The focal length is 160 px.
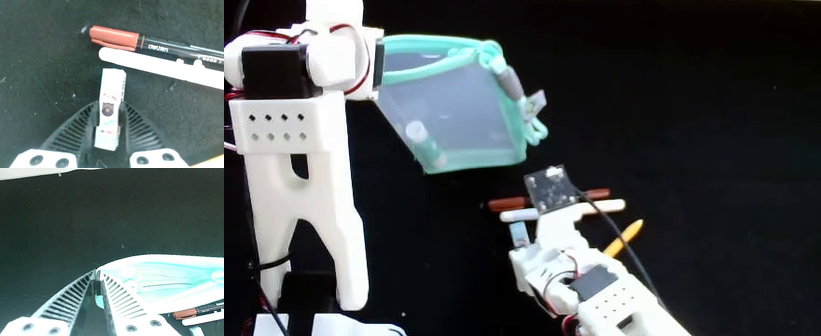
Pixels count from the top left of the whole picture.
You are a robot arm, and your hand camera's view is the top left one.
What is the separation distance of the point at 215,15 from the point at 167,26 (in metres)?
0.041

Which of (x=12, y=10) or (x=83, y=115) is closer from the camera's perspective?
(x=83, y=115)

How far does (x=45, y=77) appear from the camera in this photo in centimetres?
14.8

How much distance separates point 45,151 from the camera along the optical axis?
7.8cm

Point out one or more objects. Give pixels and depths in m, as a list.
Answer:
- red-capped pen [115,36]: 0.133 m
- small white eraser [112,84]: 0.129 m
- white pen [157,66]: 0.128 m
- yellow pencil [213,161]: 0.122 m

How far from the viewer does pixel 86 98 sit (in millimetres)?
141

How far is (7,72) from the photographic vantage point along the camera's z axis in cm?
15.4

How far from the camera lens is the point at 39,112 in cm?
14.5

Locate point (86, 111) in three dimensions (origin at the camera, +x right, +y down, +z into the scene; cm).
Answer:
(-2.2, 2.0, 11.8)

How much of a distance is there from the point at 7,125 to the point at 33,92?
40mm

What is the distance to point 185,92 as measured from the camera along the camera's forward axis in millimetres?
131

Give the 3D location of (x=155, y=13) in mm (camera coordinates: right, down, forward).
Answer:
(35, -63, 142)

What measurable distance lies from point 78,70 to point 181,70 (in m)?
0.089

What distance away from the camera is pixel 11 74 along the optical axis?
0.503 feet

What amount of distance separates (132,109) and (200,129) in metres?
0.059

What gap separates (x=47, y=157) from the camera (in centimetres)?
7.5

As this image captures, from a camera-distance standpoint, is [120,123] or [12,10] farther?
[12,10]
